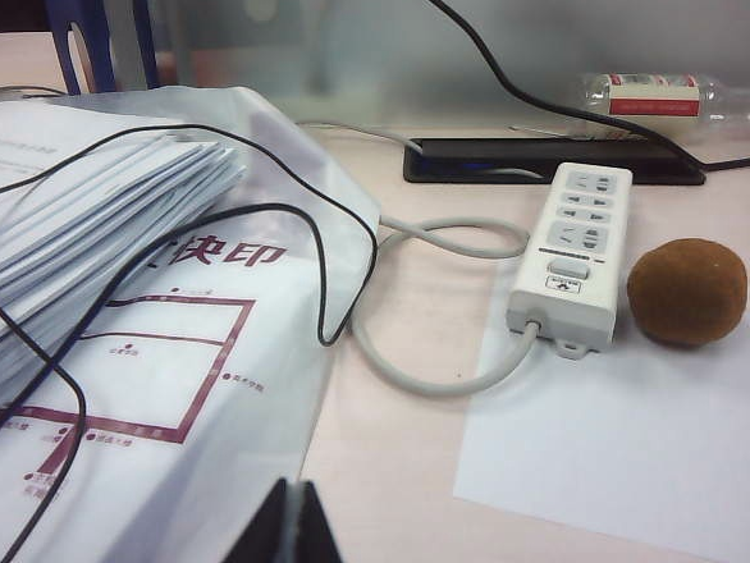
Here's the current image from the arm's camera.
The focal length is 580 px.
the power strip at (566, 287) lateral displacement: 0.130 m to the right.
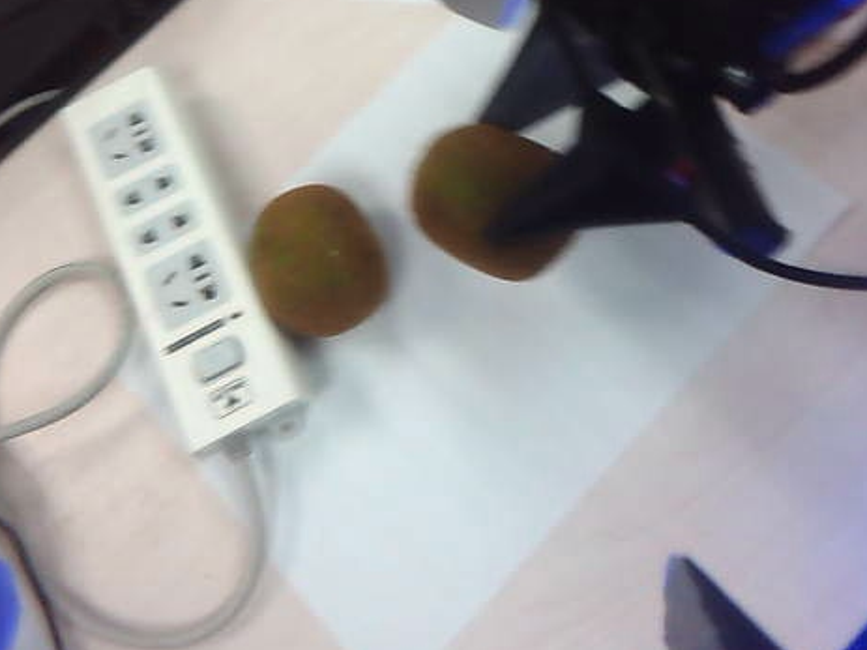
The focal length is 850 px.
the kiwi at (317, 263) lateral displacement: 0.036 m to the left.
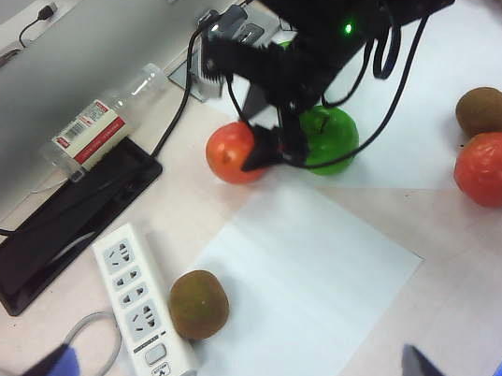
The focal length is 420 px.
the green apple at (330, 129) lateral displacement: 0.065 m to the right.
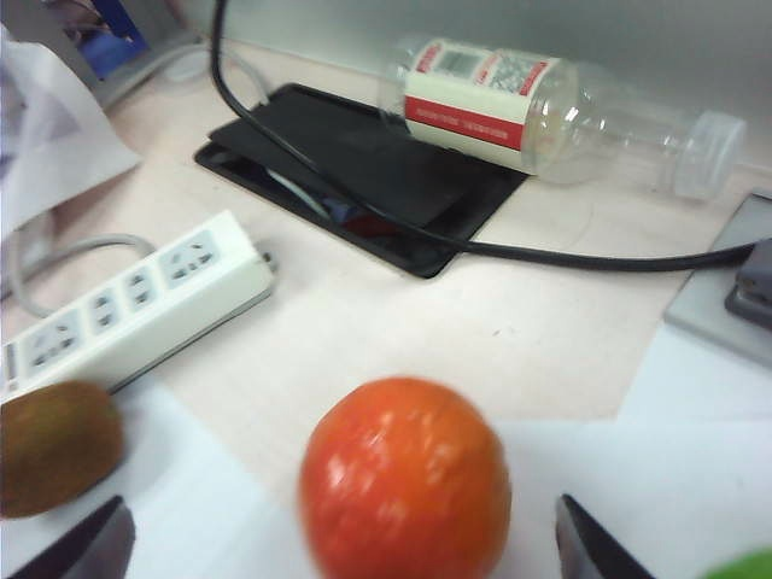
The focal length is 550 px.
the white power strip at (109, 337) lateral displacement: 0.150 m to the left.
